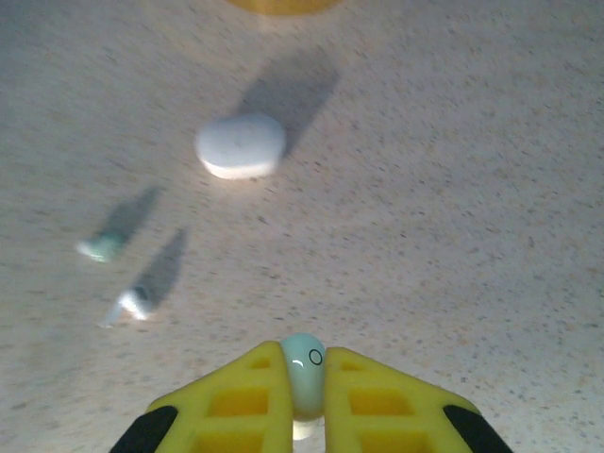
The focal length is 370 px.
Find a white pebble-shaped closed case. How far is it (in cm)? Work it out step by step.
Position in the image: (241, 144)
Edge pixels: (195, 152), (285, 140)
Size in pixels = √((285 - 195)² + (152 - 140)²) = 91 px
Physical size ≈ 6.0 cm
Distance from the camera = focal length × physical size / size in pixels = 370 × 6.0 / 91 = 24.4 cm
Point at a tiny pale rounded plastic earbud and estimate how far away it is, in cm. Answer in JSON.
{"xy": [304, 363], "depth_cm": 8.6}
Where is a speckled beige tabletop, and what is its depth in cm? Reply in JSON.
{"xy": [453, 189], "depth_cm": 27.0}
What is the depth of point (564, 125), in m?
0.29
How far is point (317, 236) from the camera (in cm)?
25.4
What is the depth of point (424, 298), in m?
0.24
